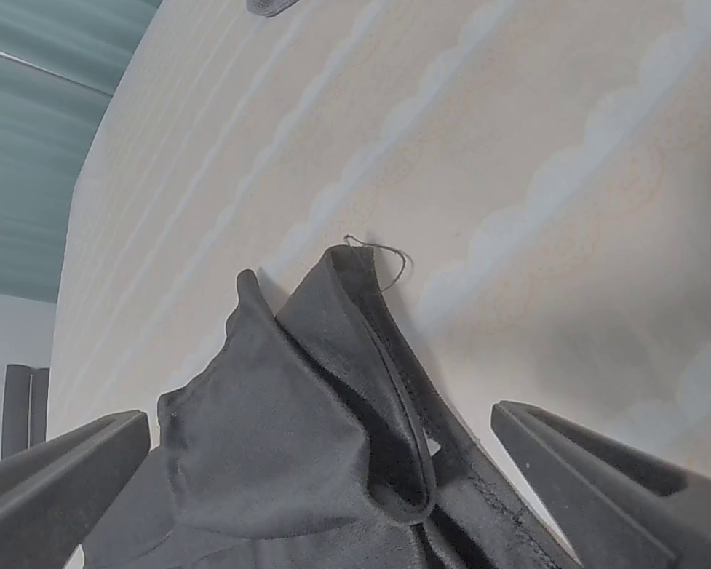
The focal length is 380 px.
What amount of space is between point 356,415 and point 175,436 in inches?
6.35

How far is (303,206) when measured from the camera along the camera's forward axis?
8.22 inches

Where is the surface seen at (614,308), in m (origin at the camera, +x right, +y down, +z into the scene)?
(0.079, 0.009, 0.105)

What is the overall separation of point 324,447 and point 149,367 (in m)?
0.254

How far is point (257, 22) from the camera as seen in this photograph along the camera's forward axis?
298 millimetres

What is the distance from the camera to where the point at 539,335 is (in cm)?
12.1

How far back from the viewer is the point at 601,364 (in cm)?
10.6

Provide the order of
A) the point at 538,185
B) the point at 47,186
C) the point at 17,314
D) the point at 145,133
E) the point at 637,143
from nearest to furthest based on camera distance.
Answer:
the point at 637,143
the point at 538,185
the point at 145,133
the point at 47,186
the point at 17,314

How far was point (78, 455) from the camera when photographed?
0.061m

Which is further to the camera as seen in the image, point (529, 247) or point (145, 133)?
point (145, 133)

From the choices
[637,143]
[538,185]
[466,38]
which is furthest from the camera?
[466,38]

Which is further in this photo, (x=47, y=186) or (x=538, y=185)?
(x=47, y=186)

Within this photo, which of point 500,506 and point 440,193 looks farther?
point 440,193

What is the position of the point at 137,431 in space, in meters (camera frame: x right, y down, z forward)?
(-0.053, 0.039, 0.084)

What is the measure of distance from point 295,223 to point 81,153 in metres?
1.779

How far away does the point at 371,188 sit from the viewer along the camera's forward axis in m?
0.177

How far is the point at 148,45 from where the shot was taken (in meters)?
0.737

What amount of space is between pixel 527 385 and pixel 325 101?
18.4 cm

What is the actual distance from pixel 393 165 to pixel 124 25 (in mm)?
1520

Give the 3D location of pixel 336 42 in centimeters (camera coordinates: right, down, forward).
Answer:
(-0.9, -15.3, 21.0)

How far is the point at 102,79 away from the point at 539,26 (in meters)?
1.662

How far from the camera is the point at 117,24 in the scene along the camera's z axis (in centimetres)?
102.0

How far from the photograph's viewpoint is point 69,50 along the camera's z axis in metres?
1.012
